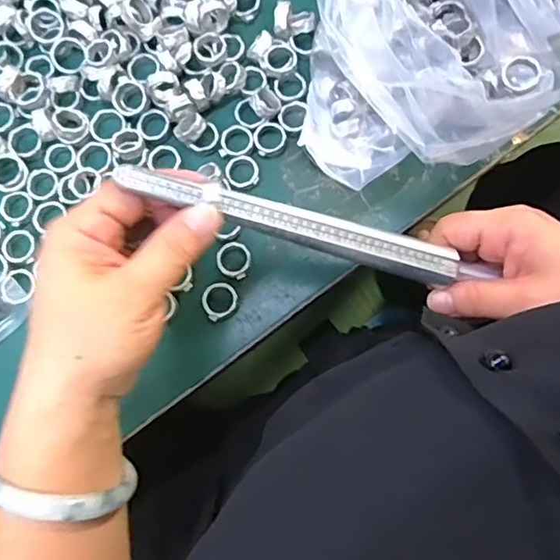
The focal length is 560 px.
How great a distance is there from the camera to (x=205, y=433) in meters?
0.463

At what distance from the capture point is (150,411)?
0.334 metres

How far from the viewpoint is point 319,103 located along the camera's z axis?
349 millimetres

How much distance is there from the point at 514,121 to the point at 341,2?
0.111 m

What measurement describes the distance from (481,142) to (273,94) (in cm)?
13.5

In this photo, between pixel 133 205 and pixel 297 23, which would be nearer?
pixel 133 205

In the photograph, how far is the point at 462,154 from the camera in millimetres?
301

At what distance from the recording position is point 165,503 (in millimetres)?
445

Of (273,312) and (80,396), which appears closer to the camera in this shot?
(80,396)

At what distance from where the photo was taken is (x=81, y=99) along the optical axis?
0.364 m

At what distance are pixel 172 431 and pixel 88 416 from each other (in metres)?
0.219

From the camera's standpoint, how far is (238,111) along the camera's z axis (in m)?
0.351

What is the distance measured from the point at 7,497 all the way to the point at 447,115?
27.1 cm

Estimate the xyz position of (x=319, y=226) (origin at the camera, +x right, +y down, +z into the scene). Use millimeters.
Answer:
(20, -27, 277)

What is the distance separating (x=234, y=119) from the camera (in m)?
0.356

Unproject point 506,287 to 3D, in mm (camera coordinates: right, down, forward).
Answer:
(118, 3, 289)

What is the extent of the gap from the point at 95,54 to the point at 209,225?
0.188m

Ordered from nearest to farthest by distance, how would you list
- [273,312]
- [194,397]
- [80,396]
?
[80,396], [273,312], [194,397]

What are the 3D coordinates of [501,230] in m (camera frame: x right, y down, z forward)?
(0.117, -0.027, 0.290)

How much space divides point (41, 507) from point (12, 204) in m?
0.200

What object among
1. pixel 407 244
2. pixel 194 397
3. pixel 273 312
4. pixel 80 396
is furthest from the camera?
pixel 194 397

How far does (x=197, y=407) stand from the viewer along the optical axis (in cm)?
46.1

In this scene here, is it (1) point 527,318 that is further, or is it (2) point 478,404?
(1) point 527,318
